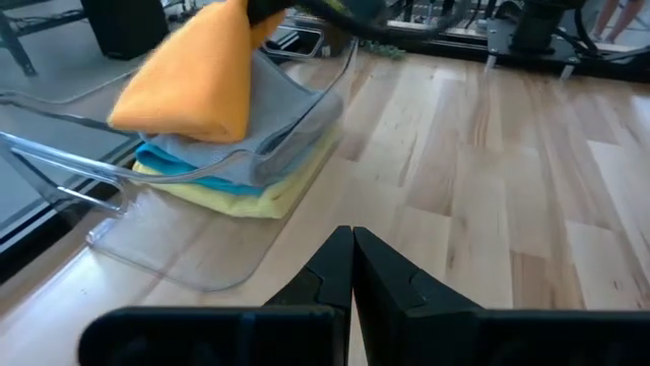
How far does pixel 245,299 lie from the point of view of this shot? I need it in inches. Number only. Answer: 8.4
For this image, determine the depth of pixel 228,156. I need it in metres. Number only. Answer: 0.232
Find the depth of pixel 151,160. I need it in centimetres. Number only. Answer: 27.8
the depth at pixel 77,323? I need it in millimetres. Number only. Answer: 198
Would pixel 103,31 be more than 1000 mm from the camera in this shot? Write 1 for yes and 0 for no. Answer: 1
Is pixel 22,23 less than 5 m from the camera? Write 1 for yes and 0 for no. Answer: 1
